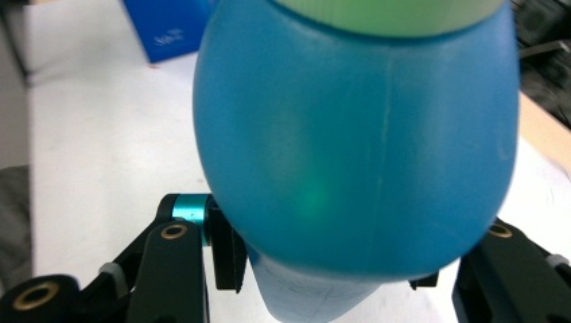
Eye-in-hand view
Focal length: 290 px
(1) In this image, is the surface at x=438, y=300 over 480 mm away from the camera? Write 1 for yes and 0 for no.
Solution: 0
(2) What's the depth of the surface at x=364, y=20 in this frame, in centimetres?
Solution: It's 4.2 cm away.
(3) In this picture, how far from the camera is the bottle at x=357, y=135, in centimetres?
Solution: Roughly 4.5 cm from the viewpoint.
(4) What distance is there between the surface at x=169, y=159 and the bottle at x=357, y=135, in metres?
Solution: Straight line: 0.296 m.
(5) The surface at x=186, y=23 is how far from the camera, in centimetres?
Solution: About 36.6 cm from the camera.
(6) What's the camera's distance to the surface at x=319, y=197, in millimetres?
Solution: Maybe 47 mm.
